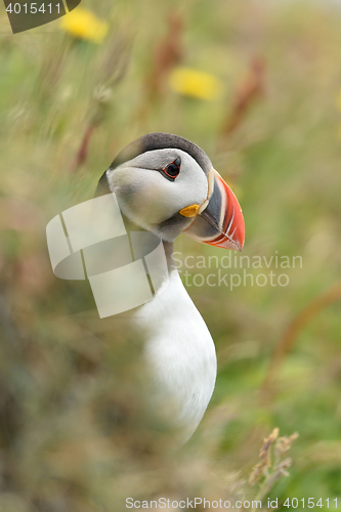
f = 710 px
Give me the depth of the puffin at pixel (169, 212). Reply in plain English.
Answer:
The puffin at pixel (169, 212) lies at roughly 15.9 inches from the camera.
